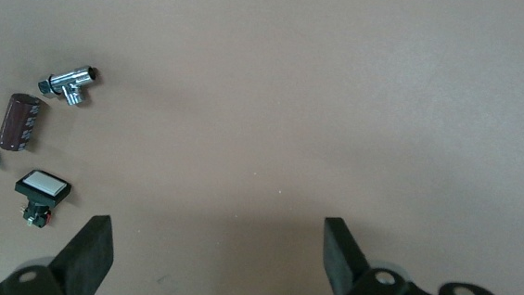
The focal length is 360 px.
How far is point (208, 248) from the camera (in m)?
0.43
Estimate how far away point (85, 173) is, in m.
0.43
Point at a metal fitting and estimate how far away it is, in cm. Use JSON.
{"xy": [71, 83], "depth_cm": 39.1}
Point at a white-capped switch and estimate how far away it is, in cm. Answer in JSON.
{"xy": [42, 186], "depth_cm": 40.4}
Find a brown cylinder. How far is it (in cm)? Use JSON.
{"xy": [19, 122], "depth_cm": 39.5}
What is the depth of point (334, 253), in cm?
14.1
